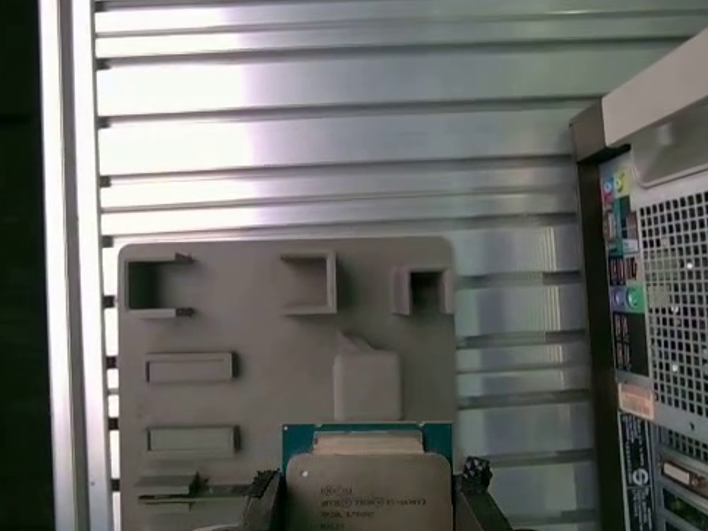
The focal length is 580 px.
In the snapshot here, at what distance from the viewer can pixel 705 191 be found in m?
0.282

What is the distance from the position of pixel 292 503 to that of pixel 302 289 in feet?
0.765

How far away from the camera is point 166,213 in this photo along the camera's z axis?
38.2 cm

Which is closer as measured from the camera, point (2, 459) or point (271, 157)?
point (271, 157)

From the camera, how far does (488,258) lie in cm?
39.3

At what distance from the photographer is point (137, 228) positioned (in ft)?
1.248

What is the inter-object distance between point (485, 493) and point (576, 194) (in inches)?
11.21

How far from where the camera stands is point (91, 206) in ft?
1.240

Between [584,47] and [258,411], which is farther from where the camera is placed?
[584,47]

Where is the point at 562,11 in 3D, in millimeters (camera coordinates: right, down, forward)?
(143, -175, 402)

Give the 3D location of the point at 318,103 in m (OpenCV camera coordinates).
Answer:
(-0.024, -0.109, 0.390)

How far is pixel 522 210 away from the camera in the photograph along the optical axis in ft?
1.299

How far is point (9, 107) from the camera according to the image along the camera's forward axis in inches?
47.05

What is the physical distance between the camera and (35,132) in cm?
119.6

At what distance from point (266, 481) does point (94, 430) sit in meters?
0.278

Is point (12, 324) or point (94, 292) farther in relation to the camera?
point (12, 324)

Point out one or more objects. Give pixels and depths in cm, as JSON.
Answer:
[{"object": "cpu", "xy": [367, 521], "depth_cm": 14.8}]

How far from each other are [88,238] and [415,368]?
0.760ft
